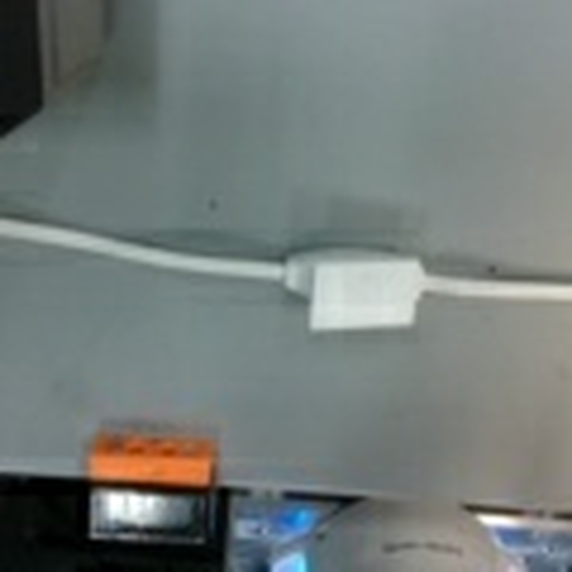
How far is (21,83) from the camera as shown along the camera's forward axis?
19.2 cm

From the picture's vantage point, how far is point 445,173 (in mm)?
295

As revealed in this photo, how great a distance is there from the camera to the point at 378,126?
11.29 inches

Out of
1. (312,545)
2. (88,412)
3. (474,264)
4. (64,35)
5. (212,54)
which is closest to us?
(64,35)

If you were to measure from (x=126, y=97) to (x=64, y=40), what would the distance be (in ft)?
0.190

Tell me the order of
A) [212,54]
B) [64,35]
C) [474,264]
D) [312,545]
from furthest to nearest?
[312,545]
[474,264]
[212,54]
[64,35]

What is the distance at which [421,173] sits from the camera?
29.5cm

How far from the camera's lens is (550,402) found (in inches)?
13.53

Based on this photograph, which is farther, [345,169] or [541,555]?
[541,555]

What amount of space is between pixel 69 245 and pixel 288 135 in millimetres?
106

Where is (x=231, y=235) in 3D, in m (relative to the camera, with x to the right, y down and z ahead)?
(-0.033, -0.031, 0.306)

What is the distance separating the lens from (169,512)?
1.159 ft

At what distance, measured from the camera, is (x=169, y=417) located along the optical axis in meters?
0.349

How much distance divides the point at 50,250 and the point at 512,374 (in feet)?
0.705

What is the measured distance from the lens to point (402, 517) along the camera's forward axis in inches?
19.12

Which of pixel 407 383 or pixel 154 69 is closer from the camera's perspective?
pixel 154 69

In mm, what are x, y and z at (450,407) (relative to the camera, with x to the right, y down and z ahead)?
(67, 47, 346)

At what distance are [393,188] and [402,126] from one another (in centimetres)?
2.5

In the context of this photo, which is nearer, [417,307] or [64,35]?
[64,35]

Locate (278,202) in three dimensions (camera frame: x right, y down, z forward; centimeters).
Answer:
(-1.3, -4.4, 30.0)

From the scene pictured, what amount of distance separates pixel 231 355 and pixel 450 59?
6.20 inches

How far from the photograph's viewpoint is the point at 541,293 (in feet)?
1.021

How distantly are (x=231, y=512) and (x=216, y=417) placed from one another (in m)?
0.190
